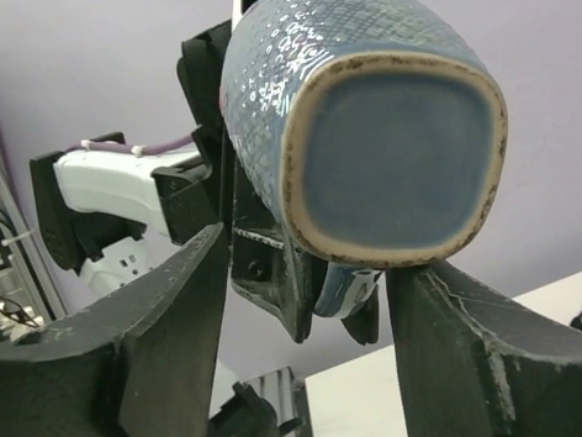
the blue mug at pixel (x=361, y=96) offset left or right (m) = right 0.010
